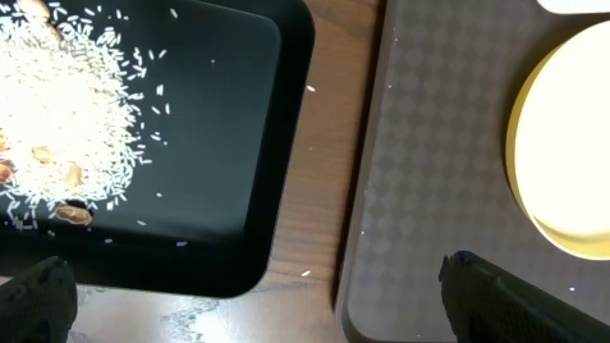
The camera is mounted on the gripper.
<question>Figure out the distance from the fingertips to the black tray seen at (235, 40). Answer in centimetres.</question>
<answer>approx 20.2 cm</answer>
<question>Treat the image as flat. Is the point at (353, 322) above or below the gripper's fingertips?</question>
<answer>The point at (353, 322) appears below the gripper's fingertips in the image.</answer>
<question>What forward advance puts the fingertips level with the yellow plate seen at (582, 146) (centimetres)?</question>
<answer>22.0 cm in the pointing direction.</answer>
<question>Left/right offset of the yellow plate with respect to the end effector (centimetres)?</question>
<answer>For the yellow plate: 26.2 cm right.</answer>
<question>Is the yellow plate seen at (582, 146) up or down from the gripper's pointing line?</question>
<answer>Move down.</answer>
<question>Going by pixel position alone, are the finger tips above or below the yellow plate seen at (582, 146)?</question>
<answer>In the image, the finger tips are below the yellow plate seen at (582, 146).</answer>
